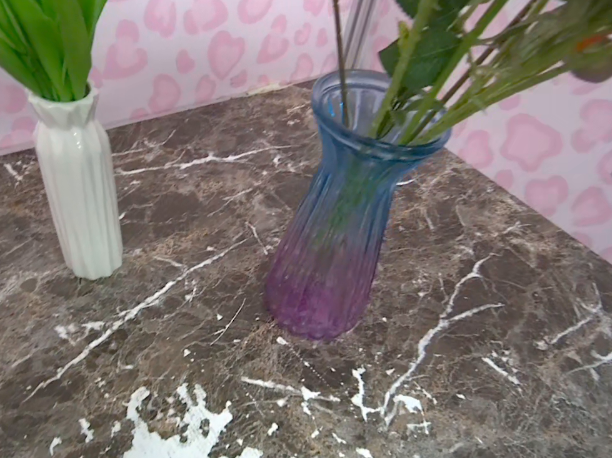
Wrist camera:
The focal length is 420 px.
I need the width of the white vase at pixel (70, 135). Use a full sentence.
The white vase at pixel (70, 135) is approximately 2.2 inches in width.
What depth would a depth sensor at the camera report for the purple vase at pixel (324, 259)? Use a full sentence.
In this image, the depth of the purple vase at pixel (324, 259) is roughly 14.1 inches.
